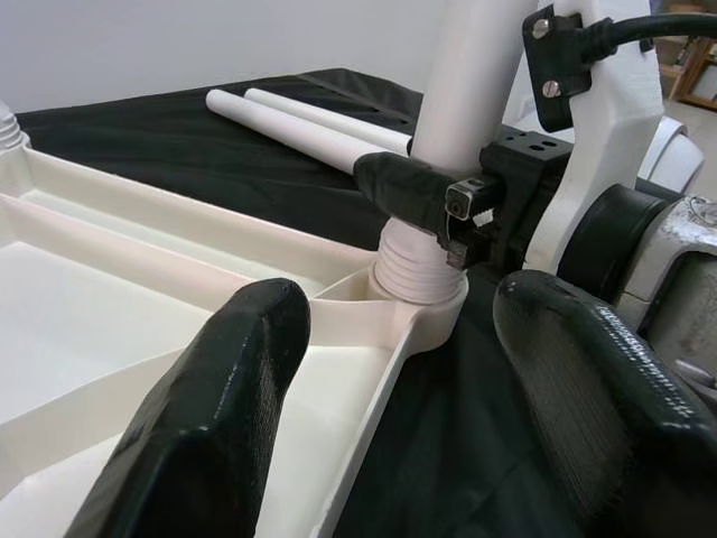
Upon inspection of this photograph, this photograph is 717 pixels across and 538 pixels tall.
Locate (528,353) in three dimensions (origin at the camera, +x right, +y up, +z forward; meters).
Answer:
(0.032, -0.016, 0.088)

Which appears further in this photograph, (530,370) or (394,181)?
(394,181)

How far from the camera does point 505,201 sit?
165mm

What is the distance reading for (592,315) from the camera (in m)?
0.071

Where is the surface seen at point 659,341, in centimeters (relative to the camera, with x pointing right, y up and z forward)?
(8.8, -2.1, 13.4)

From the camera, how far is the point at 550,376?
0.078 metres

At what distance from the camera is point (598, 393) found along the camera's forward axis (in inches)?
2.50

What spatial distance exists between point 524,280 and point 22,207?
11.95 inches

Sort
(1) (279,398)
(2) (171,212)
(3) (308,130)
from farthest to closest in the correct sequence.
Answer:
(3) (308,130) → (2) (171,212) → (1) (279,398)

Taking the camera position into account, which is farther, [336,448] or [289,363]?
[336,448]

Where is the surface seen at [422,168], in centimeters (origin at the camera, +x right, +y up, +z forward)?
(2.4, 4.0, 18.1)

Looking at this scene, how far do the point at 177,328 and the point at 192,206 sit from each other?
0.090m

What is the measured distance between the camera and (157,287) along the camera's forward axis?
10.04 inches

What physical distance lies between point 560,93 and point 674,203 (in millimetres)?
48

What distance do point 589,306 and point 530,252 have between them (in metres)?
0.082

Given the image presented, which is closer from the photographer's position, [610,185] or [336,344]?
[610,185]

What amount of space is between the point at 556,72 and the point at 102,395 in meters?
0.201

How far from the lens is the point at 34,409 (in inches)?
6.52

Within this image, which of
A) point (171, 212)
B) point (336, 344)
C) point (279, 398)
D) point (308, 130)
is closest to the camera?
point (279, 398)

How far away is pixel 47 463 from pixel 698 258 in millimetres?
230

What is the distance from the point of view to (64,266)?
0.265m

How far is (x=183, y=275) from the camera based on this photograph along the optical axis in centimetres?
24.9

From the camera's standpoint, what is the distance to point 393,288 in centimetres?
22.6
